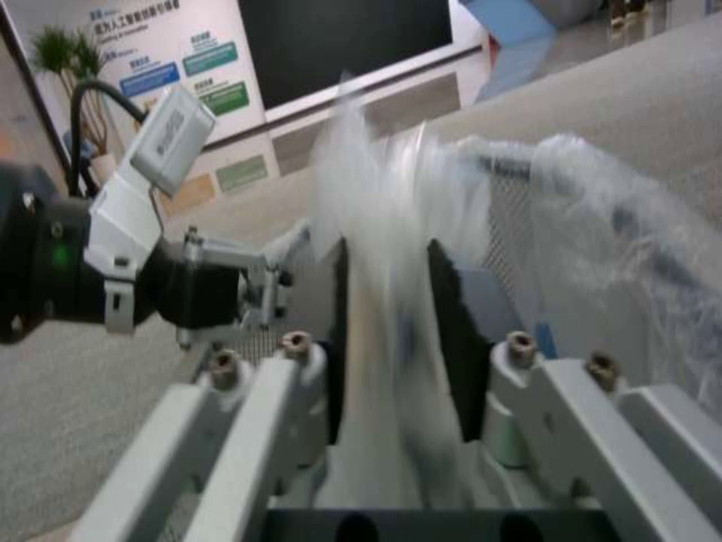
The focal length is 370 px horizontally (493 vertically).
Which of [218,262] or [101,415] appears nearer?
[218,262]

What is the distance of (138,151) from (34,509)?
31.28 inches

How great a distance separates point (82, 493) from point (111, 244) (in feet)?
2.367

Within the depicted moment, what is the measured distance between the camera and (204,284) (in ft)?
0.574

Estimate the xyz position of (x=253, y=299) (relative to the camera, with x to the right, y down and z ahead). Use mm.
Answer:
(-60, 11, 202)

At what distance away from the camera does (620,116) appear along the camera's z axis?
4.837 ft

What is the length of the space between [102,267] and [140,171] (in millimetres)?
40

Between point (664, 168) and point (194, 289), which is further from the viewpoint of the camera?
point (664, 168)

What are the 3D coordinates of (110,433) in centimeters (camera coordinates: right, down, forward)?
(-53.9, 26.2, 77.9)

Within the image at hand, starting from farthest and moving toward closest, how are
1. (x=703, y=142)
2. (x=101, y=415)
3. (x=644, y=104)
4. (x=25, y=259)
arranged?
(x=644, y=104), (x=703, y=142), (x=101, y=415), (x=25, y=259)

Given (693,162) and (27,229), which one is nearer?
(27,229)

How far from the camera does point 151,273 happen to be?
0.175 metres

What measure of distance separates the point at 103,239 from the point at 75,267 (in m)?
0.015

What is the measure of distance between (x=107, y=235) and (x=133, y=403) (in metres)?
0.815

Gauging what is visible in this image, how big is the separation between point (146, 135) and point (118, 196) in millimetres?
26

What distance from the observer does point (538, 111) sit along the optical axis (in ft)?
6.181

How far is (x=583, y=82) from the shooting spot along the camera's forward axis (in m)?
2.157

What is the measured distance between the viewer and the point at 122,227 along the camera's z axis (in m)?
0.173

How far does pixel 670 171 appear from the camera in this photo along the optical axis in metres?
0.983

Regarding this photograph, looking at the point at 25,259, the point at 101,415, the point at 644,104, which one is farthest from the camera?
the point at 644,104

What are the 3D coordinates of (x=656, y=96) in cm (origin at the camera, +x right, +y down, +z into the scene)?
(128.5, -57.2, 153.9)

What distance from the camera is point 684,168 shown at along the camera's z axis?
965mm

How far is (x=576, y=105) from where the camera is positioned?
1.792 m
